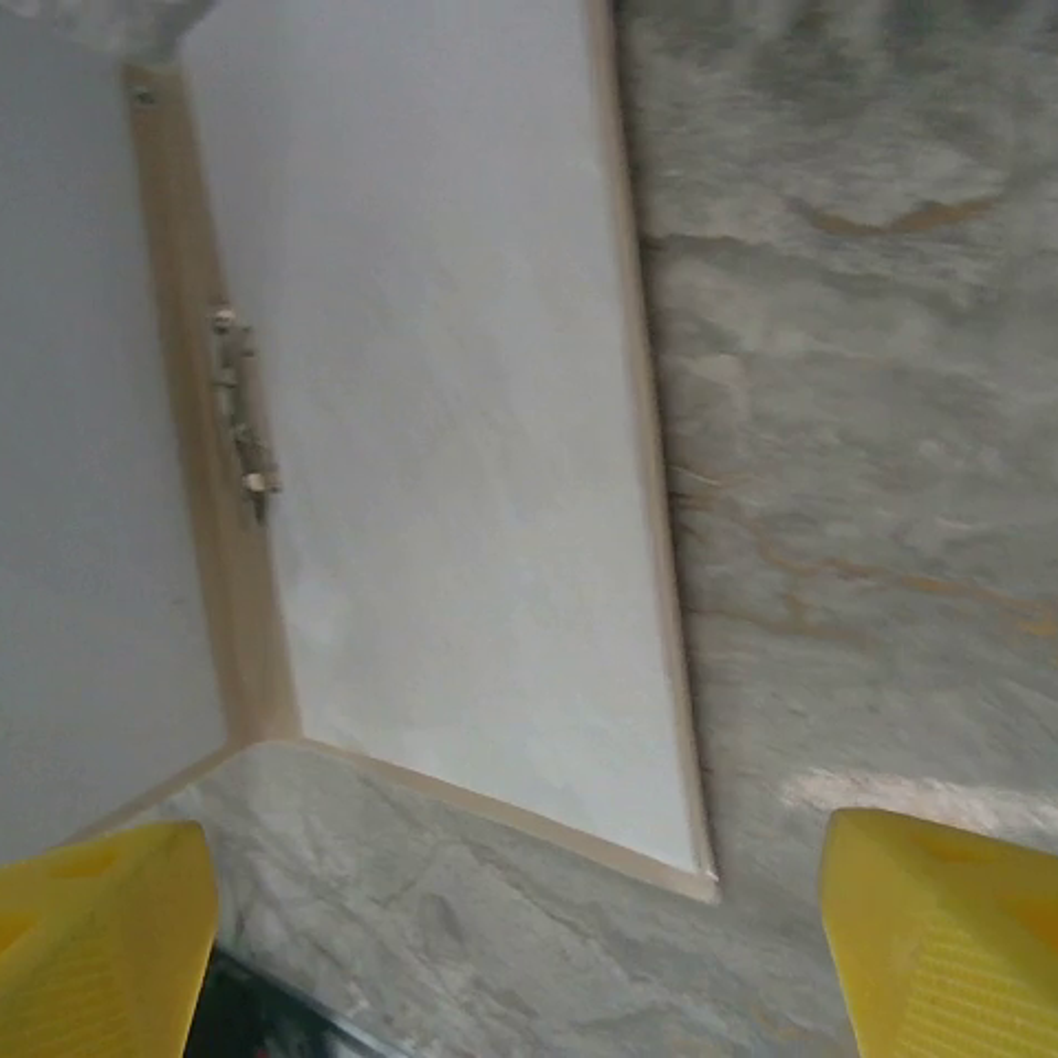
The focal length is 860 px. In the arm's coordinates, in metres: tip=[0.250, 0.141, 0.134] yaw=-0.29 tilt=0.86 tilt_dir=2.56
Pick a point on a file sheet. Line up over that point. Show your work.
File sheet: pixel (439, 441)
Where the gripper would land: (955, 611)
Error right in the image ≈ -0.160 m
Error up in the image ≈ 0.022 m
Image right, in the arm's axes = (cos(yaw), sin(yaw)) = (cos(-0.29), sin(-0.29)) = (0.958, -0.286)
Image up, in the arm's axes = (-sin(yaw), cos(yaw)) = (0.286, 0.958)
Move = error right × image right + error up × image up = -0.160 × (0.958, -0.286) + 0.022 × (0.286, 0.958) = (-0.147, 0.067) m
Goal = tip + move = (0.250, 0.141) + (-0.147, 0.067) = (0.103, 0.208) m
Distance to move = √((-0.147)² + 0.067²) = 0.162 m
Lined up before the move (within 0.02 m)? 0.162 ≥ 0.02, so no
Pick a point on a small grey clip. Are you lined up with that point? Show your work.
Small grey clip: pixel (241, 413)
Where the gripper would land: (955, 611)
Error right in the image ≈ -0.291 m
Error up in the image ≈ 0.026 m
Image right, in the arm's axes = (cos(yaw), sin(yaw)) = (cos(-0.29), sin(-0.29)) = (0.958, -0.286)
Image up, in the arm's axes = (-sin(yaw), cos(yaw)) = (0.286, 0.958)
Move = error right × image right + error up × image up = -0.291 × (0.958, -0.286) + 0.026 × (0.286, 0.958) = (-0.271, 0.108) m
Goal = tip + move = (0.250, 0.141) + (-0.271, 0.108) = (-0.021, 0.249) m
Distance to move = √((-0.271)² + 0.108²) = 0.292 m
Lined up (within 0.02 m)? 0.292 ≥ 0.02, so no
